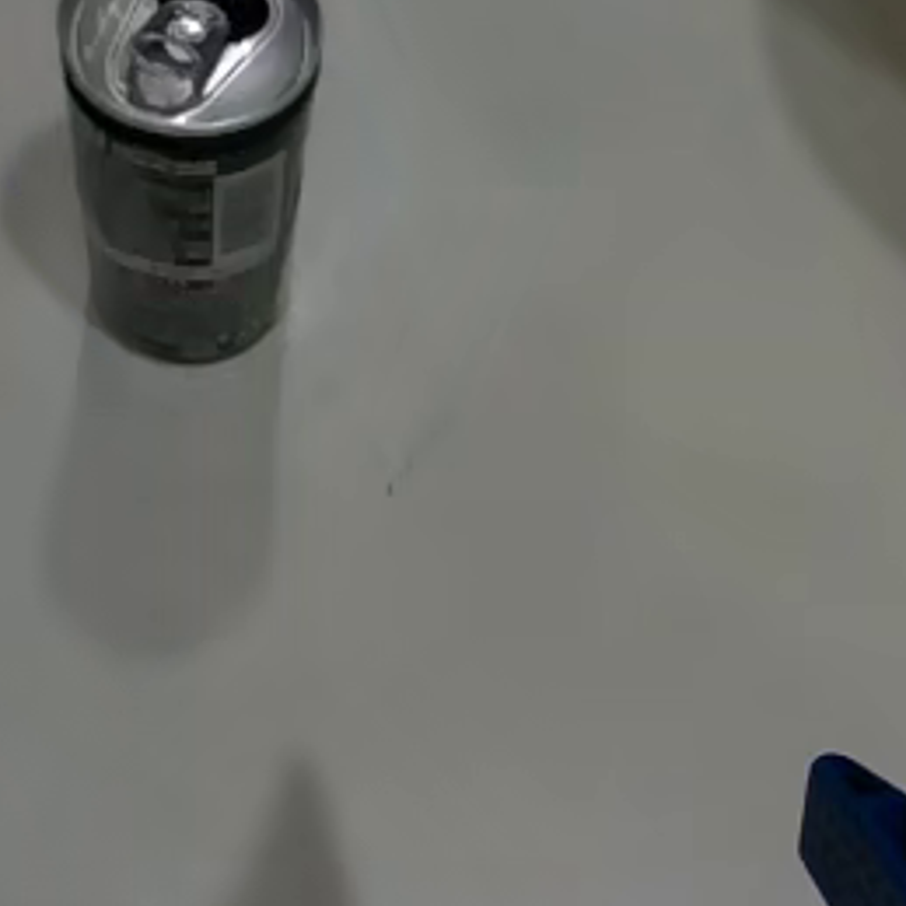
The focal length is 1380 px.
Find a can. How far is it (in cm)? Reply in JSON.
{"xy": [187, 82], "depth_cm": 25.6}
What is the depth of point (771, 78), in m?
0.39
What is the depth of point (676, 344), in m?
0.36
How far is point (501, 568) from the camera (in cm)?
32.7
